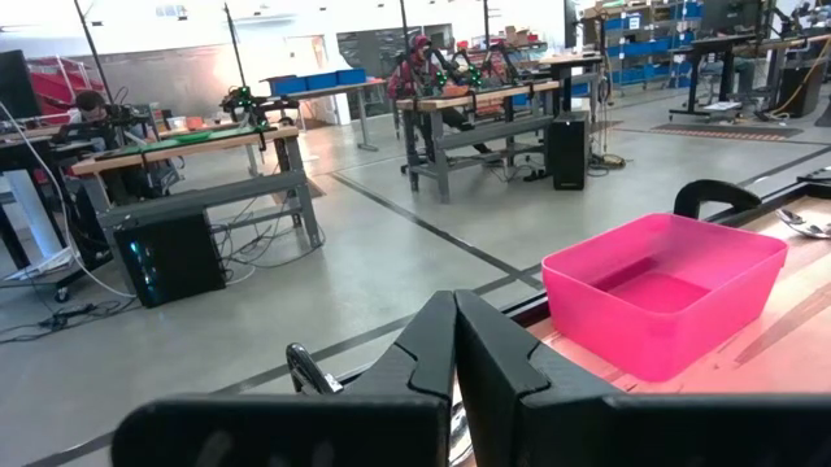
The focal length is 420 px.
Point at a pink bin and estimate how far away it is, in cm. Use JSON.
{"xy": [656, 287], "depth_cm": 43.7}
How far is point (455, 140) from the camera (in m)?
3.449
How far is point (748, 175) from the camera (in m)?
3.227
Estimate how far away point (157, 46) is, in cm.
412.5
